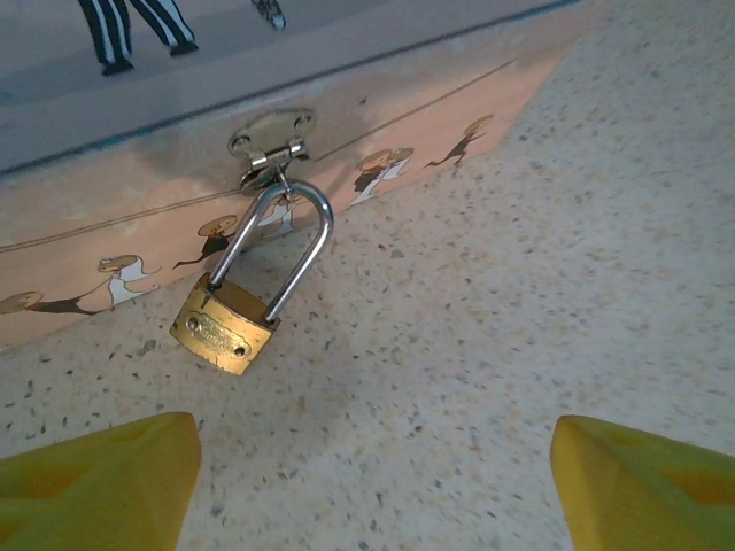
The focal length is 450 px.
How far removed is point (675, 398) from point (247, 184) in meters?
0.191

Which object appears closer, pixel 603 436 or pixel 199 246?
pixel 603 436

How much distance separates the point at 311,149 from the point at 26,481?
0.095 m

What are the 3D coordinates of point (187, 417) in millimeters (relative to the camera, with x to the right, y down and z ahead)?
(-36, 29, 90)

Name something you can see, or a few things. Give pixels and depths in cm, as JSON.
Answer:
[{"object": "small brass padlock", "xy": [225, 331], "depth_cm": 14.5}, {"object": "pink tin box", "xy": [138, 207], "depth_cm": 11.2}]

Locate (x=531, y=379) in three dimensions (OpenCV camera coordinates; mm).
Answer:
(66, 42, 179)

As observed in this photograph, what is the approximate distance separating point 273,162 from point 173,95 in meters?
0.029

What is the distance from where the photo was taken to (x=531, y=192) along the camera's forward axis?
0.208 m

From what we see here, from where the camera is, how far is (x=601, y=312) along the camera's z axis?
0.194 metres

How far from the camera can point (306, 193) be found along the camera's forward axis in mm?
127

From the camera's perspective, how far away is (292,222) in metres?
0.172

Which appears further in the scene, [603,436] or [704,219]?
[704,219]

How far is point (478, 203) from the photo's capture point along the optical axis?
20.1 cm

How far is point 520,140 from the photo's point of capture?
0.709 feet

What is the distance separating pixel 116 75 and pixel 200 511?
0.434 feet

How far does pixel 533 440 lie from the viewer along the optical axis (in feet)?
0.563

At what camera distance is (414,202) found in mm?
196
